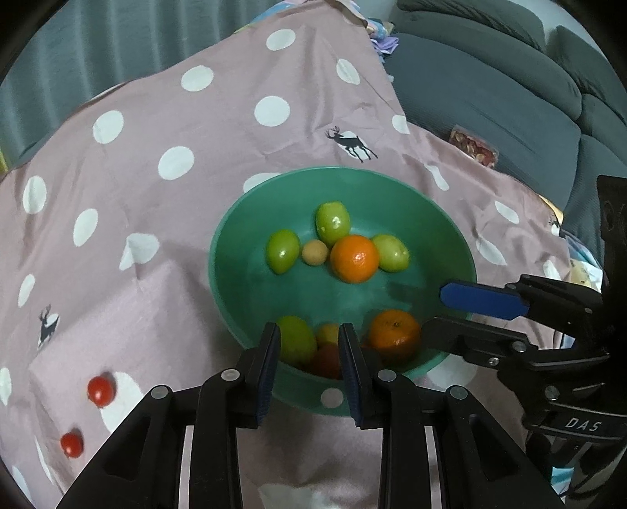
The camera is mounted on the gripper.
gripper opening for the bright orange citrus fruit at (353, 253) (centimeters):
4.5
